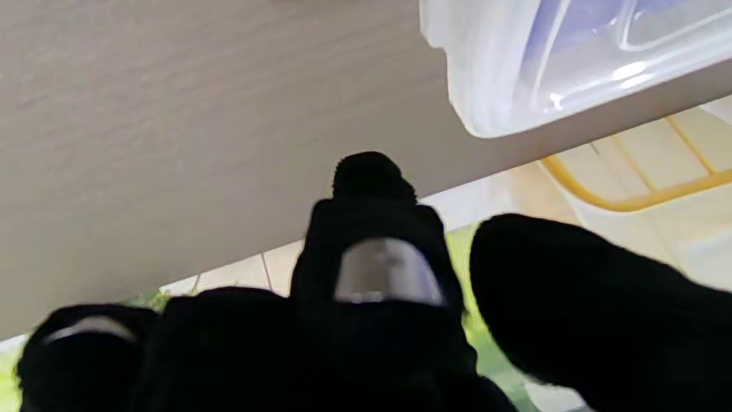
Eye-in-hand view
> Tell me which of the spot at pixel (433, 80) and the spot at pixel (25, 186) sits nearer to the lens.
the spot at pixel (25, 186)
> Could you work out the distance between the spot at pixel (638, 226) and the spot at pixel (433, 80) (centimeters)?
~24.1 centimetres
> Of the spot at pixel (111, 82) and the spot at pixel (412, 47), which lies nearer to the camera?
the spot at pixel (111, 82)
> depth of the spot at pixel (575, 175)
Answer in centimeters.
~46.6 centimetres
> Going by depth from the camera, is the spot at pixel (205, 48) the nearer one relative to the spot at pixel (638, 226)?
yes
